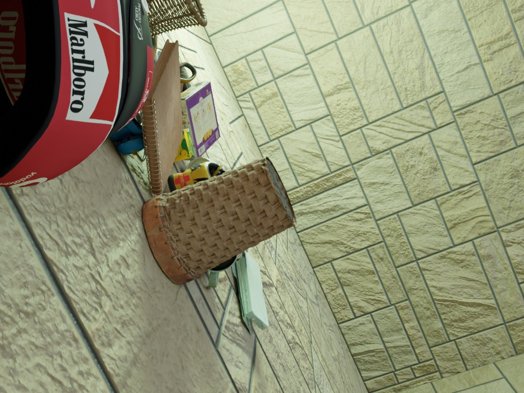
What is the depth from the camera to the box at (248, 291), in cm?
114.7
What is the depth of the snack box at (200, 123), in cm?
117.8
